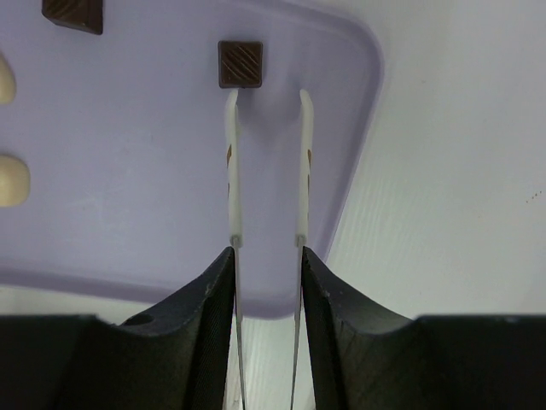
If someone accidentally deleted half the image and the part of the purple tray @ (113, 120) survived, which half went, right or left?
=> right
Would the purple tray @ (113, 120) get closer to the centre if the camera's view shifted right?
=> no
